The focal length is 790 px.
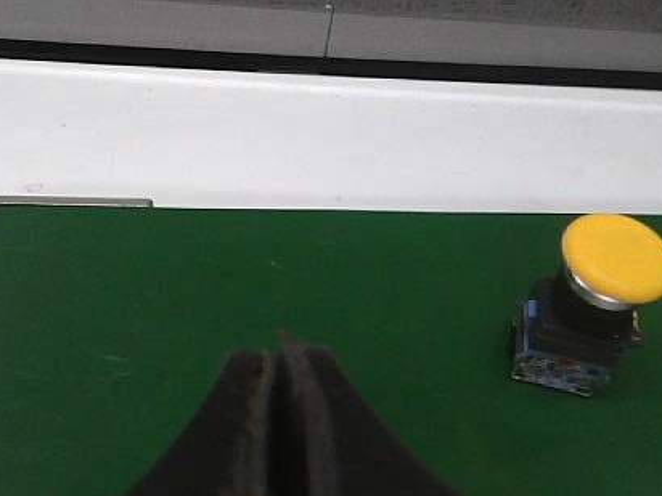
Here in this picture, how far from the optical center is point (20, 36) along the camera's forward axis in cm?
51.3

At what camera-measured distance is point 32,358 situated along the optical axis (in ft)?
1.007

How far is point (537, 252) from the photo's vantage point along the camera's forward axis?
37.9 centimetres

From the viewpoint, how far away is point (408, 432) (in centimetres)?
31.1

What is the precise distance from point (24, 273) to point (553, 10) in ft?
1.211

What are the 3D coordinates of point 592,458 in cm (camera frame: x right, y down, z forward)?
(9.9, 8.0, 31.4)

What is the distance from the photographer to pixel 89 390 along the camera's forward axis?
0.991ft

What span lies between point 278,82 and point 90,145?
0.138 m

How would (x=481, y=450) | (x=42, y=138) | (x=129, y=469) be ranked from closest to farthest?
(x=129, y=469) < (x=481, y=450) < (x=42, y=138)

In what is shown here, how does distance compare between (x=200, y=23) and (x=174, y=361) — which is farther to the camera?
(x=200, y=23)

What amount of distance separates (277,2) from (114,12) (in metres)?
0.106

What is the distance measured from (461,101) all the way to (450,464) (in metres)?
0.309

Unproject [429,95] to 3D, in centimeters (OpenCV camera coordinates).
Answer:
(6.8, -10.6, 55.1)

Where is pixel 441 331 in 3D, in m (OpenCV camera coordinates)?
(0.047, 0.036, 0.343)

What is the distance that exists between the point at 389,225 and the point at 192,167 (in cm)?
15.6

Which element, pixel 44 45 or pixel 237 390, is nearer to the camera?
pixel 237 390

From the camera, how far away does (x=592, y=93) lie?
0.574 m

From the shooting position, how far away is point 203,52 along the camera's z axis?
538mm

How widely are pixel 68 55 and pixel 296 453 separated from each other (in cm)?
48.9

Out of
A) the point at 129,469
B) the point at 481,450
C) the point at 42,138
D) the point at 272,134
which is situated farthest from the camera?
the point at 272,134

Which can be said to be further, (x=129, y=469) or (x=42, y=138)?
(x=42, y=138)

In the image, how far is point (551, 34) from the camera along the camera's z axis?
54.3 cm

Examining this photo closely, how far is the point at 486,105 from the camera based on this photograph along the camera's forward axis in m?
0.551
